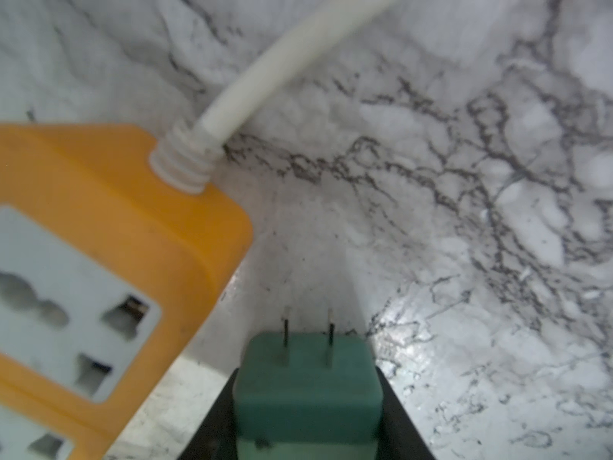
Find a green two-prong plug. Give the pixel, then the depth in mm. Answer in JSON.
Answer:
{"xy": [305, 401], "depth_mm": 67}

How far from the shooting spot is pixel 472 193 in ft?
0.24

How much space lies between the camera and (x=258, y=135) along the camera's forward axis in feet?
0.22

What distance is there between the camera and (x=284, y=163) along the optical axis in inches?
2.73

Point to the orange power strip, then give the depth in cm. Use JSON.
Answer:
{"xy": [62, 279], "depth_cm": 4.8}

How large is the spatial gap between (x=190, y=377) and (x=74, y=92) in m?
0.09

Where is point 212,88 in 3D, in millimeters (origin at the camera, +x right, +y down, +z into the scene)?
(-23, -33, 63)

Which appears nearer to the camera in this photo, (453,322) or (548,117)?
(548,117)

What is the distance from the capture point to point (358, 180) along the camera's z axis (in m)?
0.07

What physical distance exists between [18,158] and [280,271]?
60 millimetres

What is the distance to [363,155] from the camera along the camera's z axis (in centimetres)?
6.9

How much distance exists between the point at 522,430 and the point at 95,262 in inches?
6.04

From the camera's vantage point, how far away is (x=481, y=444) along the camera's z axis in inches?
4.16

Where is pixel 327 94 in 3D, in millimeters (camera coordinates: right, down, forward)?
(5, -31, 64)

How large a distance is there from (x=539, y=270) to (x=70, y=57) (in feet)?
0.45

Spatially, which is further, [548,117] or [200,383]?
[200,383]

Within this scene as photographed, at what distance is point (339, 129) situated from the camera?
2.62 inches

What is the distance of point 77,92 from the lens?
63mm

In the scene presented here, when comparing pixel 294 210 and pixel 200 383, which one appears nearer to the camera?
pixel 294 210
